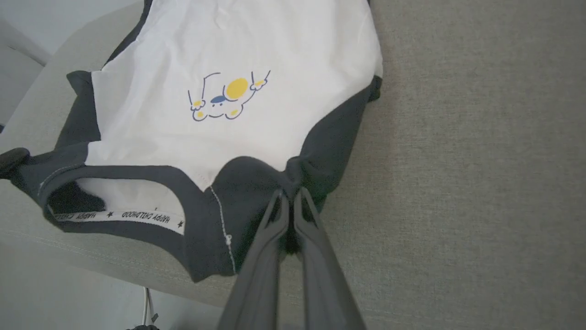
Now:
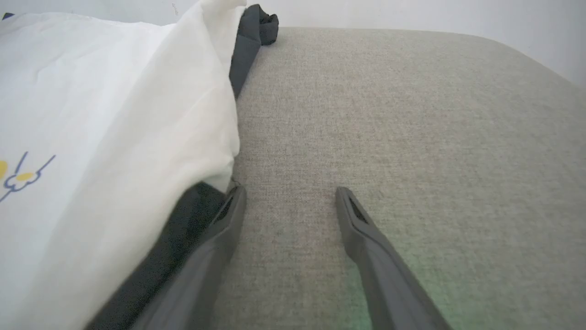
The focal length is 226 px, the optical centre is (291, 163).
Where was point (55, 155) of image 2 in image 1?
[269, 70]
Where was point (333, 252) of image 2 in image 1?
[443, 107]
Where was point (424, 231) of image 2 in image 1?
[502, 95]
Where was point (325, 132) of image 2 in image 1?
[436, 38]
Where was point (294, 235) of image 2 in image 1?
[419, 100]
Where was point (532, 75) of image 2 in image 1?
out of view
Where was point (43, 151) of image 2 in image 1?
[261, 70]
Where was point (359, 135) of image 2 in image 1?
[461, 38]
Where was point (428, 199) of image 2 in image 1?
[508, 77]
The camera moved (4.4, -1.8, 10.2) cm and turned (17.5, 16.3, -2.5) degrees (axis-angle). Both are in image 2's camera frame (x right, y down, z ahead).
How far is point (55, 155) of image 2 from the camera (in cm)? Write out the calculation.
Same point in image 1: (269, 70)
Lens distortion: too large to triangulate
Depth by eye ≈ 11.3 cm
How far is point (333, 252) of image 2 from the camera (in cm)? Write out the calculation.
Same point in image 1: (443, 107)
Lens distortion: small
With the camera's turn undone = (443, 107) rotated by (-17.5, -16.3, 2.5) degrees = (361, 185)
Disparity in y = 185 − 252 = -67 px
Pixels from centre = 185 − 163 = 22 px
Depth = (focal length × move down − pixels from centre × move ahead) ÷ disparity = (226 × (-1.8) − 22 × 10.2) ÷ (-67) = (-406.8 − 224.4) ÷ (-67) = -631.2 ÷ (-67) = 9.4 cm
